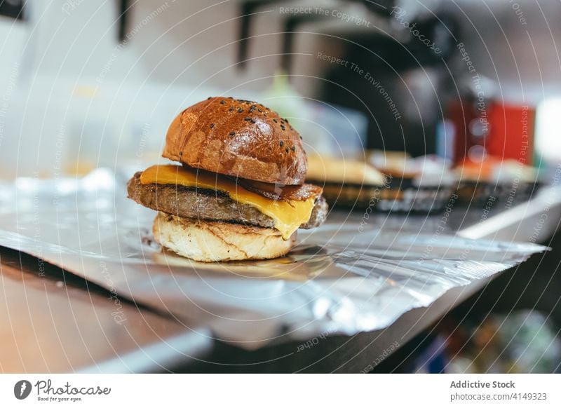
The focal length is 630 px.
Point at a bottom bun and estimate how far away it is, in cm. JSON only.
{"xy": [218, 239], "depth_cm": 40.5}
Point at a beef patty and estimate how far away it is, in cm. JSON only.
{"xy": [208, 204], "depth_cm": 40.2}
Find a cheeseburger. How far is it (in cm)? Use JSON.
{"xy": [230, 184], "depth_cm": 40.5}
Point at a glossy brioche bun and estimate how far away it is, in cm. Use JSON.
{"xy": [238, 141], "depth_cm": 39.5}
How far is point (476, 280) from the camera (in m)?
0.411
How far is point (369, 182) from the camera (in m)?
0.602
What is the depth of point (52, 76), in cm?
42.2
